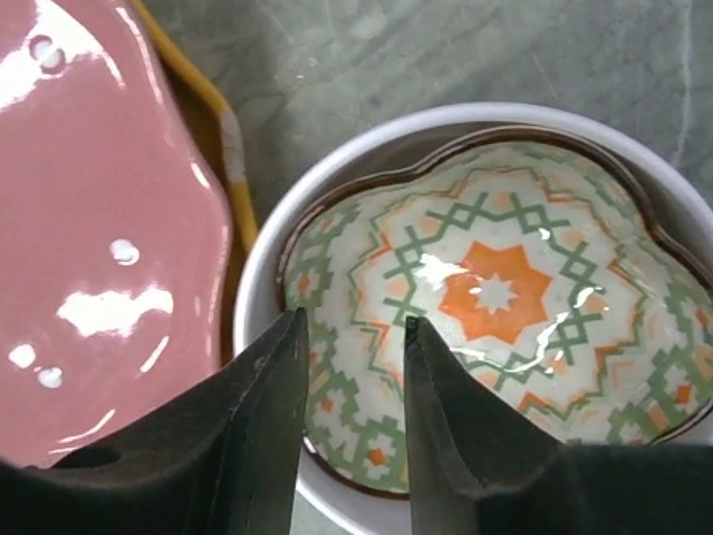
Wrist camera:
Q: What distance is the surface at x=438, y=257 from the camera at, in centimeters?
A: 18.1
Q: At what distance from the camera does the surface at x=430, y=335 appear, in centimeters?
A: 12.6
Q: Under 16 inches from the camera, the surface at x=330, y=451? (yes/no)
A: yes
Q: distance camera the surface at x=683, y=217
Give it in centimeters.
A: 14.0
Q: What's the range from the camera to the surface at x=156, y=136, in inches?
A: 6.5
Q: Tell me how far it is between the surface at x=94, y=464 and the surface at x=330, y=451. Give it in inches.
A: 4.2
